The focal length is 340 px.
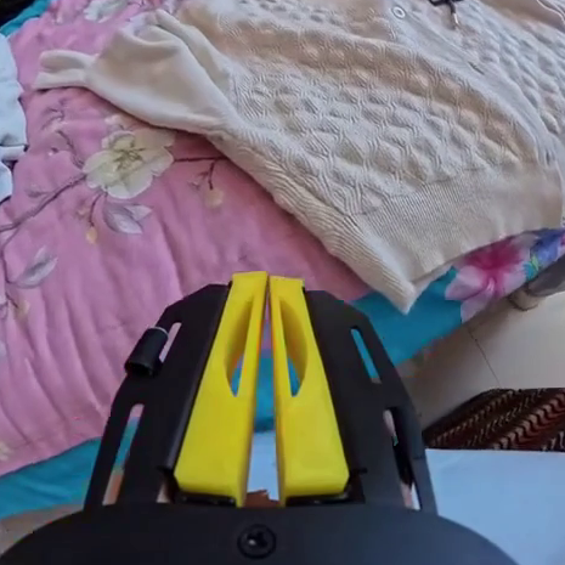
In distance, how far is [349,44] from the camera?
0.348 meters

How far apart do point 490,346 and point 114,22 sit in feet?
3.785

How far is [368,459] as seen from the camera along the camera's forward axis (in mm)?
65

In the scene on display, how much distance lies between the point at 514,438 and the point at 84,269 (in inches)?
24.84

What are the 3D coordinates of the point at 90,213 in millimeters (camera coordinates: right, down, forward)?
(-204, -73, 325)

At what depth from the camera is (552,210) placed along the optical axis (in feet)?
1.014

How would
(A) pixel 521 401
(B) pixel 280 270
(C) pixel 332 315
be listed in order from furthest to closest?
1. (A) pixel 521 401
2. (B) pixel 280 270
3. (C) pixel 332 315

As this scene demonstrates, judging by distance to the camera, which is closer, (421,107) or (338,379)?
(338,379)

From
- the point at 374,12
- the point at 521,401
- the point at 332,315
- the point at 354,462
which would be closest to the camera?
the point at 354,462

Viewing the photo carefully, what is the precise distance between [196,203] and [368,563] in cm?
31.4

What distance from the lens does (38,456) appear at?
11.13 inches

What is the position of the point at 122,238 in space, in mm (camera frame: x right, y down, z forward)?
(-158, -43, 314)

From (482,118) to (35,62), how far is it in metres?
0.706

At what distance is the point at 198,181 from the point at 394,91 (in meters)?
0.228

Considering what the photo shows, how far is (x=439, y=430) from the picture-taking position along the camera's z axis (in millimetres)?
691

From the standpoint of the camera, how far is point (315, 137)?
0.310 meters

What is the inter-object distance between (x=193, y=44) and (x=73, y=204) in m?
0.256

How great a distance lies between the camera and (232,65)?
0.370 m

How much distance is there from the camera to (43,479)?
0.302m

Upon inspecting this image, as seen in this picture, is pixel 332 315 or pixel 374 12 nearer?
pixel 332 315

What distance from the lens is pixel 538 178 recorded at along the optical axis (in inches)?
11.79

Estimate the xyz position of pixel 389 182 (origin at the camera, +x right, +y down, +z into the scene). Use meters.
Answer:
(0.097, -0.090, 0.294)
